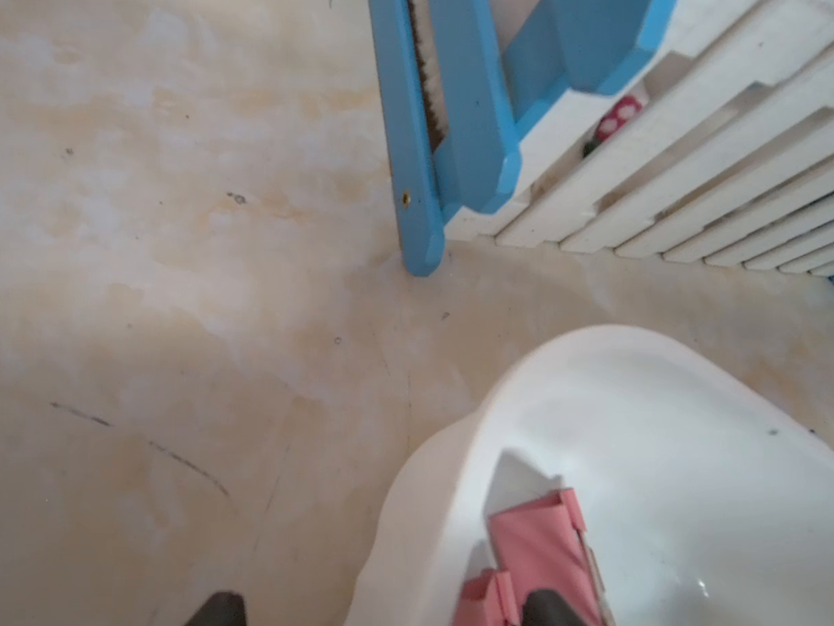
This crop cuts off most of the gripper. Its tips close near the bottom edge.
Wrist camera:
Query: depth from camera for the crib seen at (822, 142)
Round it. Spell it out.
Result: fourteen centimetres
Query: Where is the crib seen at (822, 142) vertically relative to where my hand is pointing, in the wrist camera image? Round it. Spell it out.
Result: up eight centimetres
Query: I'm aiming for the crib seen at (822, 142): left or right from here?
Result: right
